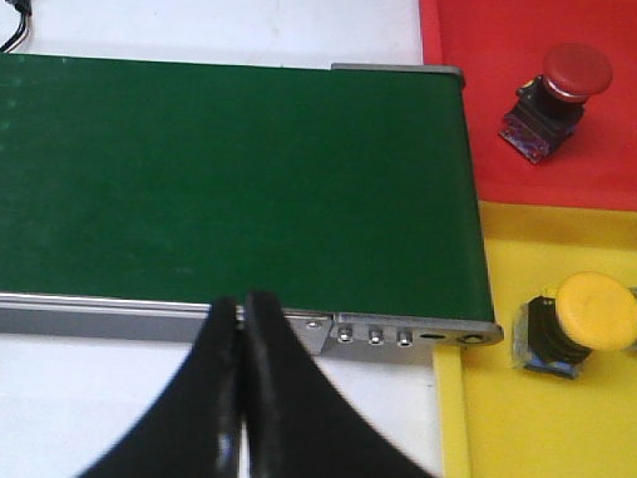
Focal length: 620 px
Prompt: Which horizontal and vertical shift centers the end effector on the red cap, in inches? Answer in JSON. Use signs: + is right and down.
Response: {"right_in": 7.4, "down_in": 0.0}

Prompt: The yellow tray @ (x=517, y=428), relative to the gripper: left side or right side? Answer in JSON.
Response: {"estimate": "right"}

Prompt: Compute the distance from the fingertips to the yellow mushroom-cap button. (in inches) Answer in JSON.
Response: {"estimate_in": 9.3}

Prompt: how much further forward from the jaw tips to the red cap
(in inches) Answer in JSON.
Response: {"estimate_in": 10.0}

